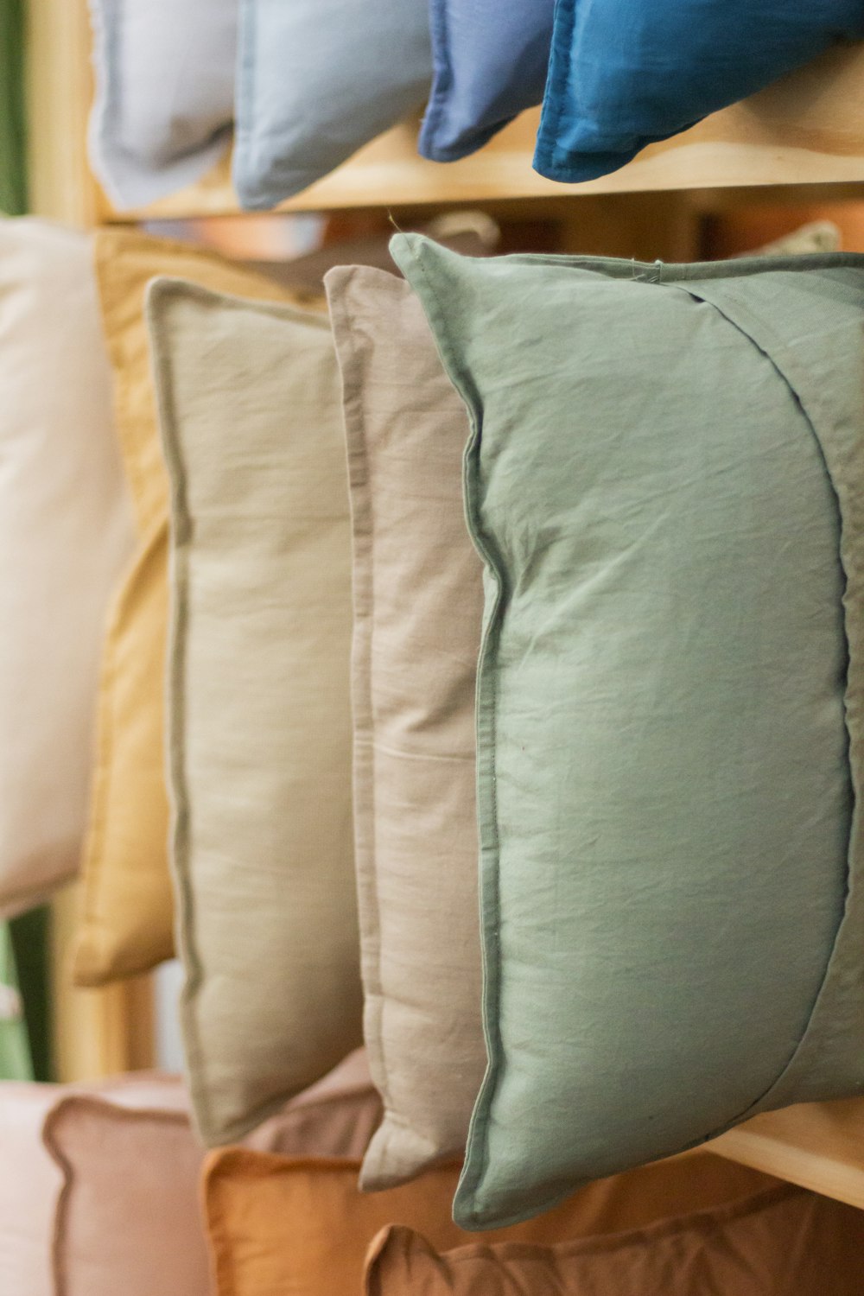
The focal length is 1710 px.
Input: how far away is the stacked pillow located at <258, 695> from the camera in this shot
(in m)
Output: 0.937
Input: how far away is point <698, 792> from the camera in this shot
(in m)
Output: 0.742
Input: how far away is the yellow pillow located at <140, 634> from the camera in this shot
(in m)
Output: 1.052
